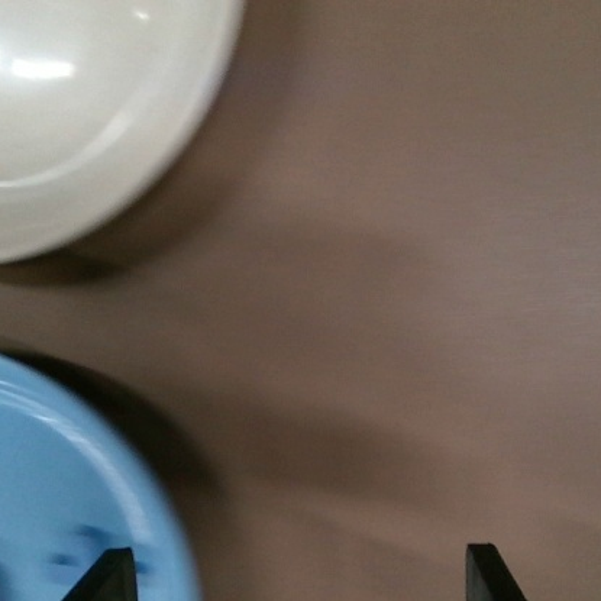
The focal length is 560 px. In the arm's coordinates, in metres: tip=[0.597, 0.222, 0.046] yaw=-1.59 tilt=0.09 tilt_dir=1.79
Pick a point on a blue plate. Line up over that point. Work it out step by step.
Blue plate: at (6, 484)
Going straight down, the gripper lands at: (321, 484)
Error right in the picture ≈ -0.125 m
Error up in the picture ≈ 0.001 m
Picture right, in the arm's axes = (cos(yaw), sin(yaw)) = (cos(-1.59), sin(-1.59)) = (-0.019, -1.000)
Picture up, in the arm's axes = (-sin(yaw), cos(yaw)) = (1.000, -0.019)
Move = error right * picture right + error up * picture up = -0.125 * (-0.019, -1.000) + 0.001 * (1.000, -0.019) = (0.003, 0.125) m
Target = tip + move = (0.597, 0.222) + (0.003, 0.125) = (0.600, 0.347) m
Distance to move = sqrt(0.003^2 + 0.125^2) = 0.125 m
Already lined up (within 0.02 m)? 0.125 >= 0.02, so no
